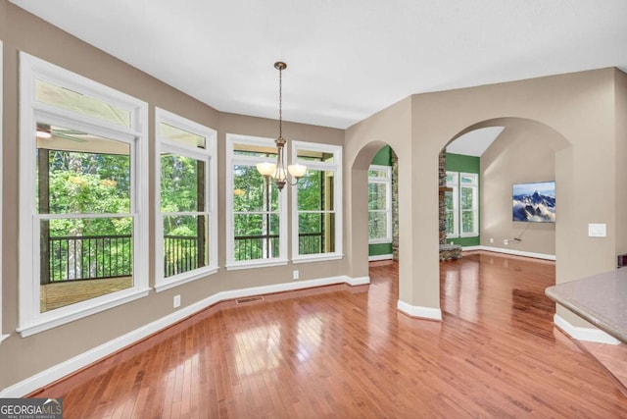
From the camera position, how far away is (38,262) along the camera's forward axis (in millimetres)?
2148

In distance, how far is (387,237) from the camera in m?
7.46

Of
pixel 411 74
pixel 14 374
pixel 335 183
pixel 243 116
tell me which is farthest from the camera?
pixel 335 183

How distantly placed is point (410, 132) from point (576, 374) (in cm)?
285

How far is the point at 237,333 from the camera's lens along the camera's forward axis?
3111 millimetres

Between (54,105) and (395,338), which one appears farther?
(395,338)

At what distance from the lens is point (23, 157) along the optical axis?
202 centimetres

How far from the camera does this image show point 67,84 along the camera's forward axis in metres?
2.34

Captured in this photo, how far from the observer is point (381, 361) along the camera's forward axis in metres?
2.51

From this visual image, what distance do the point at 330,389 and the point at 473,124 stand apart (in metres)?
3.25

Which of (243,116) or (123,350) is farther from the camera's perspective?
(243,116)

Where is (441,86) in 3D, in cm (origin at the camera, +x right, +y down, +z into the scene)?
(156, -149, 326)

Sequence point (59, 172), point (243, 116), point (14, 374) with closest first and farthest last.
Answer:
point (14, 374), point (59, 172), point (243, 116)

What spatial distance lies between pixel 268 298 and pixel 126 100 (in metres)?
3.20

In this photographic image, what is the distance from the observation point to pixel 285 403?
1973mm

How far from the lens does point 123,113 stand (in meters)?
2.85

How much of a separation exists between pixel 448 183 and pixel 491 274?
3724 mm

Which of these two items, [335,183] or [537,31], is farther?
[335,183]

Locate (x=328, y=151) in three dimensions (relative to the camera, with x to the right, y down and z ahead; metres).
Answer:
(0.28, -1.08, 5.02)

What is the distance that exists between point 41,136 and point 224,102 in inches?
82.9

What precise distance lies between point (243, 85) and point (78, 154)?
185 cm

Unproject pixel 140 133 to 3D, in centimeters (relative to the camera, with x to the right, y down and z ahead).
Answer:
(-189, -82, 292)

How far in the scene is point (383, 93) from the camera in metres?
3.50
